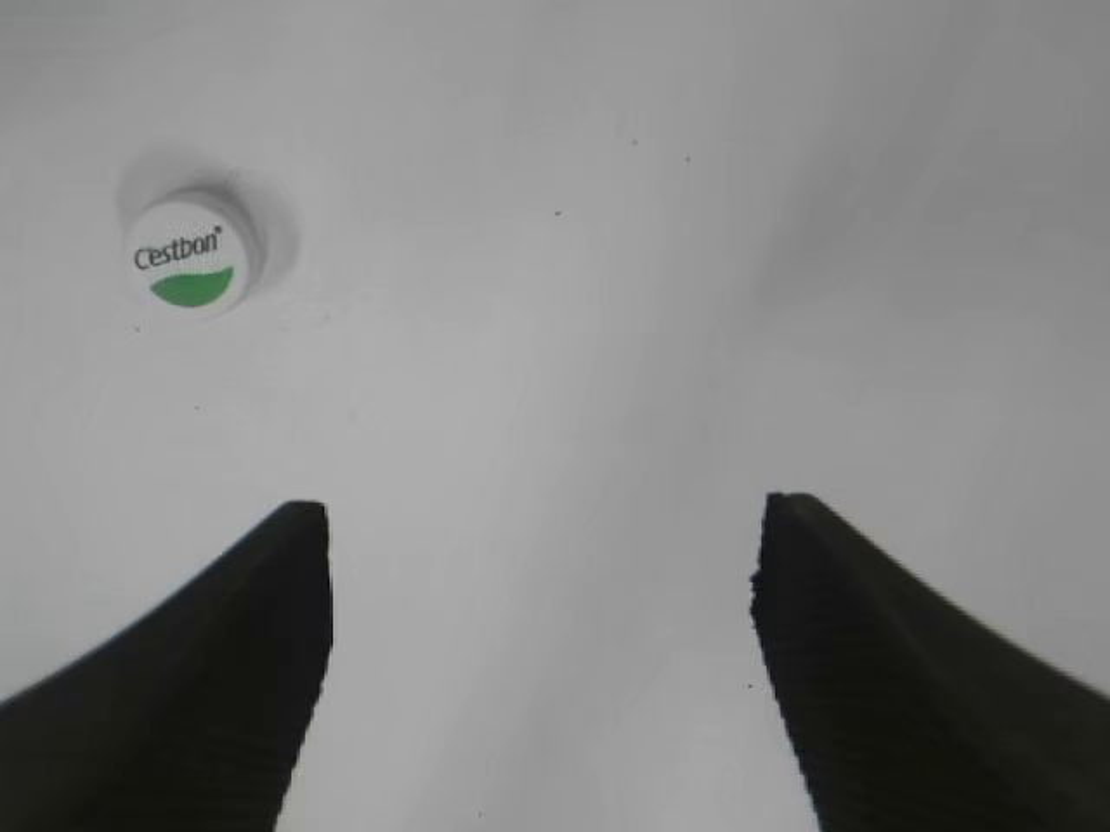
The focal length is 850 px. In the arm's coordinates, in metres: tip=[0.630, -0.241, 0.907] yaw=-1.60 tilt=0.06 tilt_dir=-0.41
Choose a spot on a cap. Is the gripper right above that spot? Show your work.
Cap: pixel (191, 250)
Spot straight below the gripper: (531, 320)
Gap right in the picture ≈ -0.084 m
Gap up in the picture ≈ 0.023 m
Picture right, in the arm's axes = (cos(yaw), sin(yaw)) = (cos(-1.60), sin(-1.60)) = (-0.029, -1.000)
Picture up, in the arm's axes = (-sin(yaw), cos(yaw)) = (1.000, -0.029)
Move = gap right · picture right + gap up · picture up = -0.084 · (-0.029, -1.000) + 0.023 · (1.000, -0.029) = (0.025, 0.083) m
Goal = tip + move = (0.630, -0.241) + (0.025, 0.083) = (0.655, -0.158) m
Distance to move = √(0.025² + 0.083²) = 0.087 m
Lined up (within 0.02 m)? 0.087 ≥ 0.02, so no
